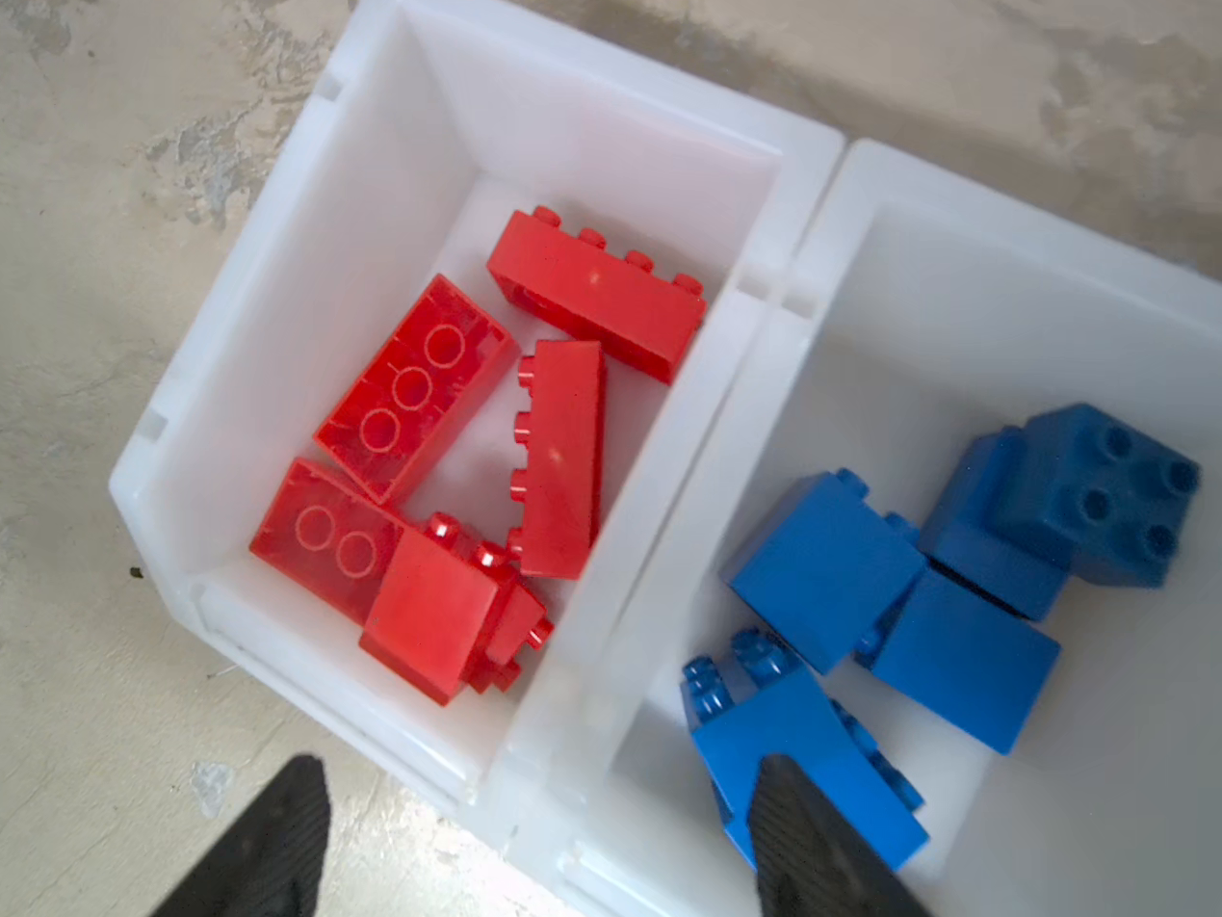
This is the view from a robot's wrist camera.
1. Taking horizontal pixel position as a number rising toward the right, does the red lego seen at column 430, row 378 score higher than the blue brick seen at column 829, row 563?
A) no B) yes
A
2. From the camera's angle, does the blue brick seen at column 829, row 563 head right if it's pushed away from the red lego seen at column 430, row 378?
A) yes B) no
A
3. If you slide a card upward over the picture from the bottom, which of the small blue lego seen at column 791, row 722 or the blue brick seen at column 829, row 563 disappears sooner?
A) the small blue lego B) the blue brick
A
